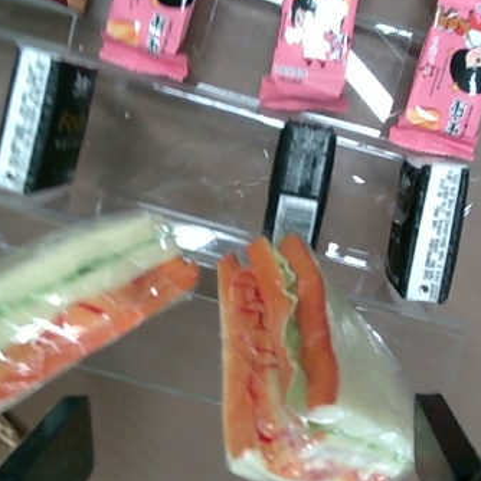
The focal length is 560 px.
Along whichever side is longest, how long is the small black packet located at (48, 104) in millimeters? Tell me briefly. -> A ruler laid along the small black packet located at (48, 104) would read about 72 mm.
